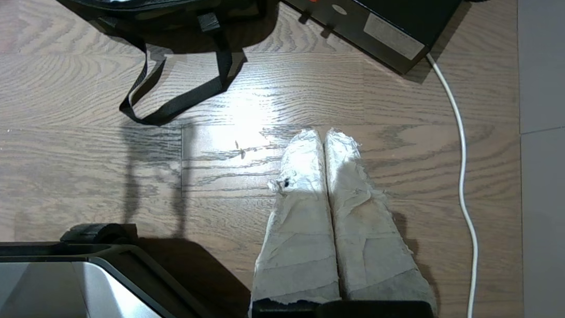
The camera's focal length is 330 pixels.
I'm trying to figure out if pixel column 78, row 5 or pixel column 471, row 18 is closer to the camera. Which?

Pixel column 78, row 5.

Let me know the depth of pixel column 539, row 276. In centimeters, please.

Around 52.0 cm.

If I'm looking through this camera, how far away is pixel column 529, row 310? In centimeters, please.

Around 54.1 cm.

In terms of distance from the camera, by what margin does pixel column 249, row 64 exceed pixel column 356, row 25? In centimeters, please.

Around 8.9 cm.

